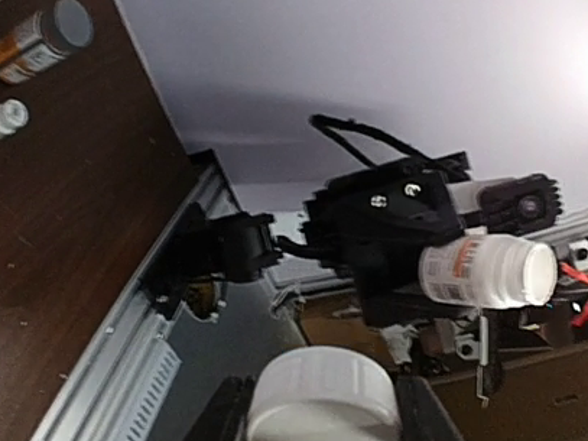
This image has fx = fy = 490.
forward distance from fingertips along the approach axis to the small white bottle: 28.6 centimetres
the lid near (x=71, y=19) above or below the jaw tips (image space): above
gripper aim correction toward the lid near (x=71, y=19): left: 23.5 centimetres; up: 3.2 centimetres
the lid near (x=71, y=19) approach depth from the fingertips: 35.2 centimetres
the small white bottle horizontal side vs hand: left
